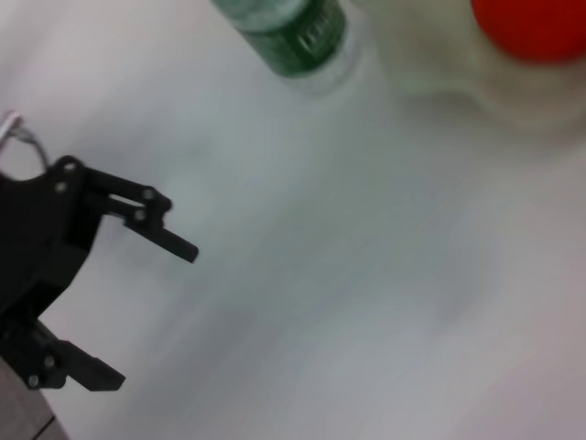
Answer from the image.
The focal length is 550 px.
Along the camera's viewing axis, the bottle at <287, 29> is 0.31 meters out.
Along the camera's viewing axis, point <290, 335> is 0.34 meters out.
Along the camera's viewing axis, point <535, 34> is 0.29 meters out.
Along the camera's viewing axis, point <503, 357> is 0.29 meters out.
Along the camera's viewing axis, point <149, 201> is 0.28 meters out.
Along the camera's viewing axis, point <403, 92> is 0.35 meters out.
